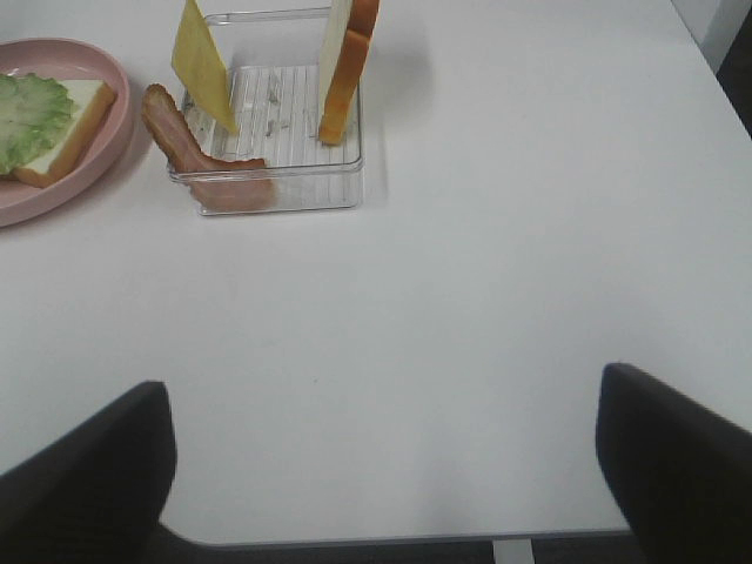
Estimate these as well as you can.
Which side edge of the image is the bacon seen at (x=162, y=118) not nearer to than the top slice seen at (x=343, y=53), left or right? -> Right
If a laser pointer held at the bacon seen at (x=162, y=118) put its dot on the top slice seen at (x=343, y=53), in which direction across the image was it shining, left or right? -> Right
